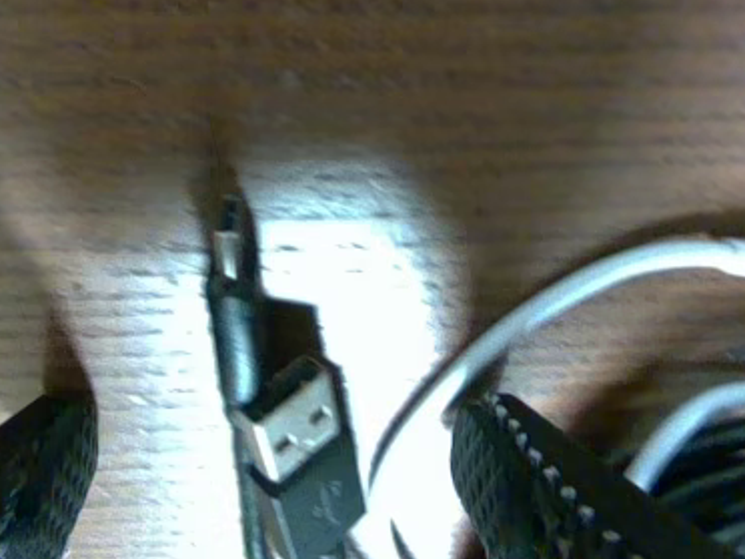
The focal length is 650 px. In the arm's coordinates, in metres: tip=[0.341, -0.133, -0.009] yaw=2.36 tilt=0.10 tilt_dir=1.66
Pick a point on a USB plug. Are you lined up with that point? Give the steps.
USB plug: at (299, 417)
Where the gripper would land: (272, 430)
Offset right in the image ≈ 0.003 m
Offset up in the image ≈ 0.007 m
Image right, in the arm's axes = (cos(yaw), sin(yaw)) = (cos(2.36), sin(2.36)) = (-0.710, 0.704)
Image up, in the arm's axes = (-sin(yaw), cos(yaw)) = (-0.704, -0.710)
Move = offset right * image right + offset up * image up = 0.003 * (-0.710, 0.704) + 0.007 * (-0.704, -0.710) = (-0.007, -0.003) m
Target = tip + move = (0.341, -0.133) + (-0.007, -0.003) = (0.334, -0.136) m
Length of the move = sqrt((-0.007)^2 + (-0.003)^2) = 0.008 m
Lined up (within 0.02 m)? 0.008 < 0.02, so yes
